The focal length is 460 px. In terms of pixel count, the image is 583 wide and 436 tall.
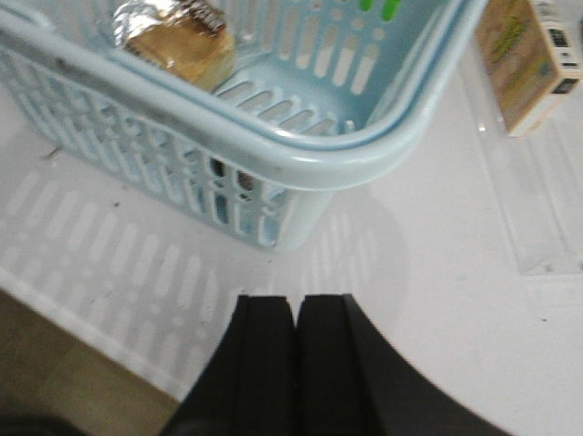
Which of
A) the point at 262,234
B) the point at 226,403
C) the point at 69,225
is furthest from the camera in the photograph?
the point at 69,225

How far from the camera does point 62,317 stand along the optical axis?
329 millimetres

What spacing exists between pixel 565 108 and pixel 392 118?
368 millimetres

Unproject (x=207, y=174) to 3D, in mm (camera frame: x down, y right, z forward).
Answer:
(-26, -51, 274)

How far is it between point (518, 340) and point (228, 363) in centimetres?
34.1

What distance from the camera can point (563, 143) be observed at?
455 millimetres

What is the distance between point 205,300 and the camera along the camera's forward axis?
1.135 ft

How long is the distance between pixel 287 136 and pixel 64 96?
0.169m

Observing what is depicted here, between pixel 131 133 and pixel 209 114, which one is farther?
pixel 131 133

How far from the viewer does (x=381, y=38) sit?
1.170 feet

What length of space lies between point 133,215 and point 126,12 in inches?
6.80

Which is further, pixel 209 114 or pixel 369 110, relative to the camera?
pixel 369 110

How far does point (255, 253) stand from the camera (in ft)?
1.202

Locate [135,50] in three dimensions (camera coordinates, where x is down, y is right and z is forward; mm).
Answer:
(-138, -128, 373)

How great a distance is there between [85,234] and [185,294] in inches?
3.65

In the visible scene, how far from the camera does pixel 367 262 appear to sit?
37.6cm

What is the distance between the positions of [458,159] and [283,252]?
0.196m

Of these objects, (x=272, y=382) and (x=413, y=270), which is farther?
(x=413, y=270)

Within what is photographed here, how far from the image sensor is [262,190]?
0.259 metres

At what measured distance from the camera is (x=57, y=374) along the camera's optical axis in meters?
1.035

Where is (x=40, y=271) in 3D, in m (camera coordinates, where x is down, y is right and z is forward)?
(0.040, -0.186, 0.341)

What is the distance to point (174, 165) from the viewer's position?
288 millimetres

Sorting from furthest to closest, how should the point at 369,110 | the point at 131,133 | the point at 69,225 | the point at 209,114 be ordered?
the point at 369,110
the point at 69,225
the point at 131,133
the point at 209,114
